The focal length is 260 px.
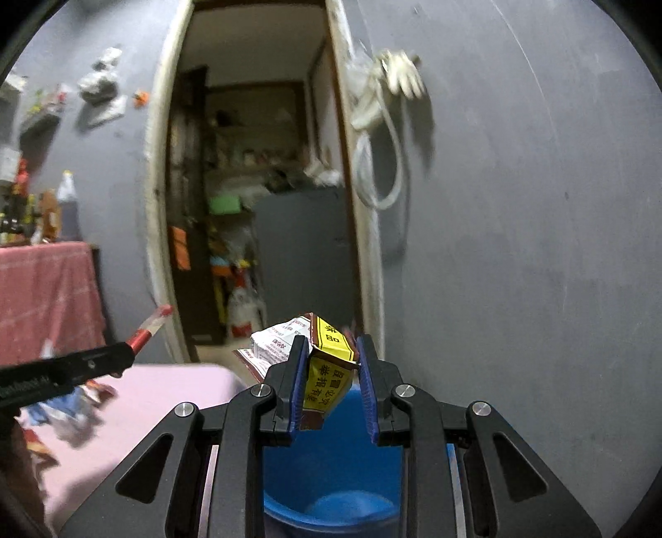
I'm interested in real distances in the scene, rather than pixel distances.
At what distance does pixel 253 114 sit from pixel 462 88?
194.2 cm

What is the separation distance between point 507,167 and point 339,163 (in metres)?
1.20

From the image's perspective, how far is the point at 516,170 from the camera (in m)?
0.37

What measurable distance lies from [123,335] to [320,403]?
897 millimetres

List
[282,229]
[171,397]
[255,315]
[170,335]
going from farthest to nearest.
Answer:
[255,315], [282,229], [170,335], [171,397]

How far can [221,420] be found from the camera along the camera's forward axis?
2.61 inches

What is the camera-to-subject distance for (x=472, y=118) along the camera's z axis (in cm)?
44.3

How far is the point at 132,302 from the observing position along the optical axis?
2.150ft

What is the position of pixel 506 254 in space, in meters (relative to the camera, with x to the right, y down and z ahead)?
(0.381, -0.046, 0.446)

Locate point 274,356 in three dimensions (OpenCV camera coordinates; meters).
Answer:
(-0.029, 0.044, 0.131)

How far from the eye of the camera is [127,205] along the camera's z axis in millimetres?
613

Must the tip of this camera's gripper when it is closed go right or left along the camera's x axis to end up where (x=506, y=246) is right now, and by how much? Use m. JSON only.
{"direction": "right", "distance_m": 0.378}

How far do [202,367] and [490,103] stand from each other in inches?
29.60

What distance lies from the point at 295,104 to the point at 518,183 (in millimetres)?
2112

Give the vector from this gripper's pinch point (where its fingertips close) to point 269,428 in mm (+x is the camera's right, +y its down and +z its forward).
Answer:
(-19, 9, -65)

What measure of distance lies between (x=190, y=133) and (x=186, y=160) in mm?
200

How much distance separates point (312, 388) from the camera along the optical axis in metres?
0.12

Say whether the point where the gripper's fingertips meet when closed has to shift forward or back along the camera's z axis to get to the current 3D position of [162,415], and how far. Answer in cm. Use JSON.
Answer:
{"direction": "forward", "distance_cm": 8.2}

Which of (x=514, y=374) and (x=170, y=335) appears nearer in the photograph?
(x=514, y=374)

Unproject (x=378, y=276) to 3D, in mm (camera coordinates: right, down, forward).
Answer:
(175, 3, 874)

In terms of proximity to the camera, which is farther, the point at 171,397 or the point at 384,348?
the point at 384,348

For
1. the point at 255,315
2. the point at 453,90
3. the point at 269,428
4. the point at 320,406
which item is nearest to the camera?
the point at 269,428

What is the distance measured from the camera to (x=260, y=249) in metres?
1.12

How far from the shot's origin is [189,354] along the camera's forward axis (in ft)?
2.66

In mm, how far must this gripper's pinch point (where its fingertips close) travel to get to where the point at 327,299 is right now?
1117

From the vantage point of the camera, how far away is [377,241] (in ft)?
2.81
